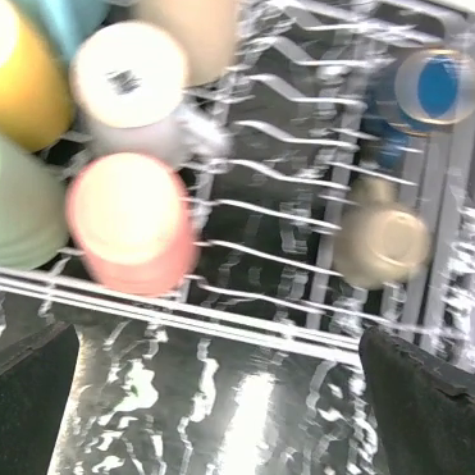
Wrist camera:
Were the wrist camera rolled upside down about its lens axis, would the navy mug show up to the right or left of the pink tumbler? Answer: Left.
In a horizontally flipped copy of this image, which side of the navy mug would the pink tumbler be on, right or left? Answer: Right.
